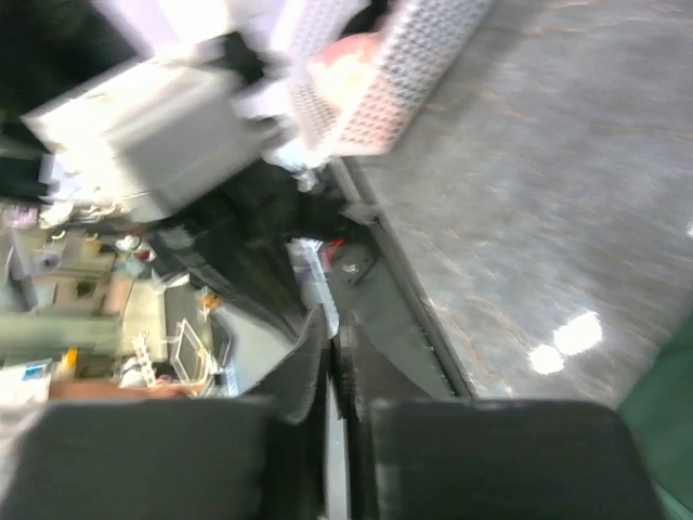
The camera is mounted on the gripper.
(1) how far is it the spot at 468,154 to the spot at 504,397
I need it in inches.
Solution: 9.1
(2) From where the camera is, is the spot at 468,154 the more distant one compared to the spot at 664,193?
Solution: Yes
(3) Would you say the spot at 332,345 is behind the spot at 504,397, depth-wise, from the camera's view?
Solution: No
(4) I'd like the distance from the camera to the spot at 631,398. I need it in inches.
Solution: 10.3
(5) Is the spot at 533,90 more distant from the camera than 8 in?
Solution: Yes
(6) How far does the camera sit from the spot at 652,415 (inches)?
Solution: 9.9
